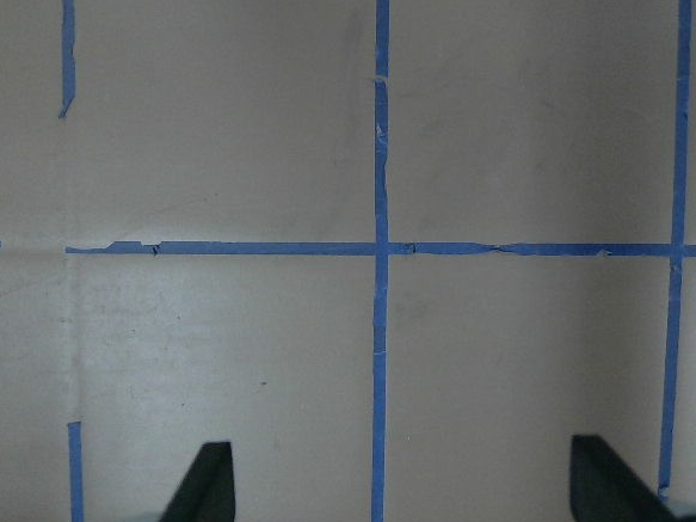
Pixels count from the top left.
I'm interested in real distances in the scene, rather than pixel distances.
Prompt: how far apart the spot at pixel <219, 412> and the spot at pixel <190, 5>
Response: Roughly 32 cm.

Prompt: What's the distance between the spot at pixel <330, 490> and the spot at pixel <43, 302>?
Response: Roughly 28 cm.

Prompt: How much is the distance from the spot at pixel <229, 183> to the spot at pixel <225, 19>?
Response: Roughly 13 cm.

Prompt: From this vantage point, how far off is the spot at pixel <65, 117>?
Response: Roughly 43 cm.

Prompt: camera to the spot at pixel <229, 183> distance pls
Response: Roughly 44 cm.

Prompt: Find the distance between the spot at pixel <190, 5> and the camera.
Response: Roughly 43 cm.

